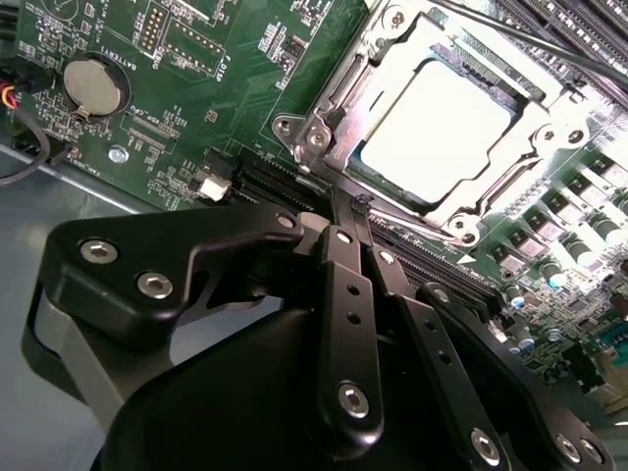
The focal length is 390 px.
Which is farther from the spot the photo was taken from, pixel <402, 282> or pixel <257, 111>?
Pixel <257, 111>.
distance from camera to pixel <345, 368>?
~6.8 centimeters.
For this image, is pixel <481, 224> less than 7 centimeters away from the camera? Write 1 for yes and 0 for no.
0
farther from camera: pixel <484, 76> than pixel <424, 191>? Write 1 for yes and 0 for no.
0
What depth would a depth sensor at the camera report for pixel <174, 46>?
~13.4 centimeters.
